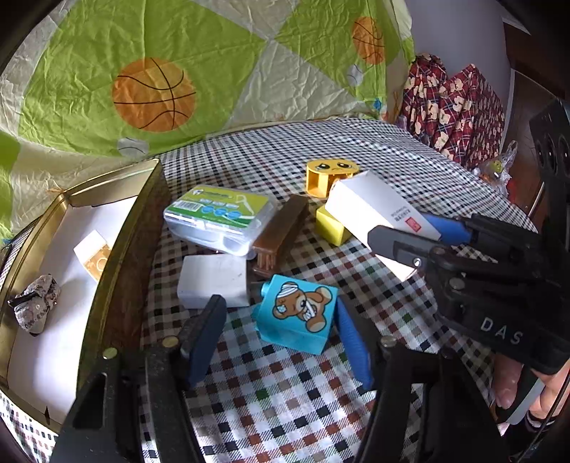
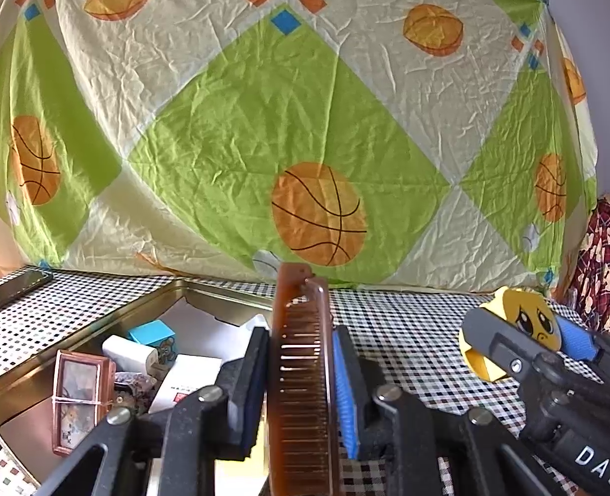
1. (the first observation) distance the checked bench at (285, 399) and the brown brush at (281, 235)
4.0 in
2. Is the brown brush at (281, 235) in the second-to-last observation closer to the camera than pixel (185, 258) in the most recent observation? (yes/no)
yes
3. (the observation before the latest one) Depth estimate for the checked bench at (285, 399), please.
3.9 in
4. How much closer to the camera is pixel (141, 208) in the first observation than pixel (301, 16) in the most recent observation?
8.7 in
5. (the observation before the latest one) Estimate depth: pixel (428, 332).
4.6 in
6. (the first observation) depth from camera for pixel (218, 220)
5.4 in
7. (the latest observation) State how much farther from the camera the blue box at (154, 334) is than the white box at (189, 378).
1.7 in
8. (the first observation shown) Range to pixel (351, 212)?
5.4 in
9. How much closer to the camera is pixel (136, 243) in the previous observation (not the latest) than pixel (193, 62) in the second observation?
8.9 in
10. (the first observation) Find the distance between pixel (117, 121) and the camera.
10.3 in
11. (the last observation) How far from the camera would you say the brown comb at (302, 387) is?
4.0 in
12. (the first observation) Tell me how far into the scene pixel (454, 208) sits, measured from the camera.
8.9 in
